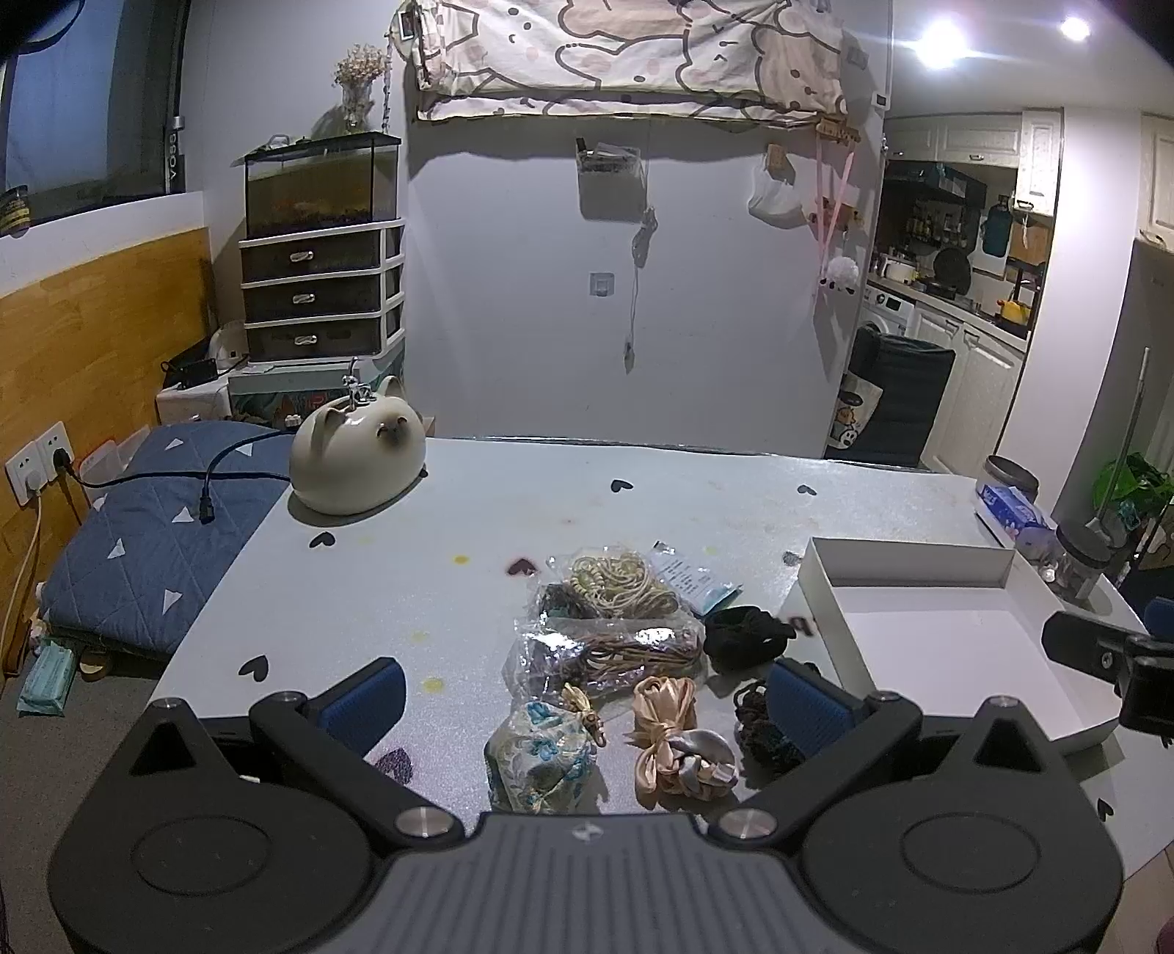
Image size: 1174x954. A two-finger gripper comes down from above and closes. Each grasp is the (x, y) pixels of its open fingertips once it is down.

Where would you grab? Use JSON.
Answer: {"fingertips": [[623, 768], [740, 772]]}

